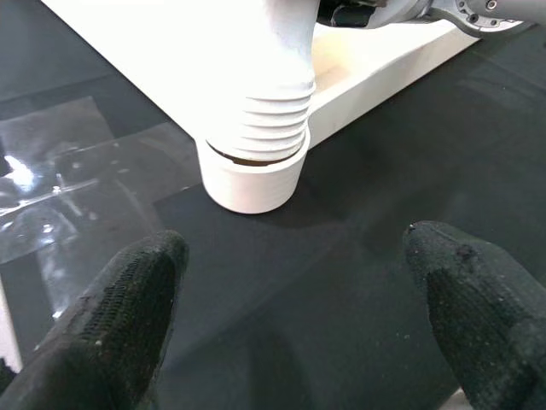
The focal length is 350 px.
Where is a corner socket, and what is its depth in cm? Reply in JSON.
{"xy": [253, 180], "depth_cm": 17.7}
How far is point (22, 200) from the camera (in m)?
0.200
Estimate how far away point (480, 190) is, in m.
0.248
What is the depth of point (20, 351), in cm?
15.0
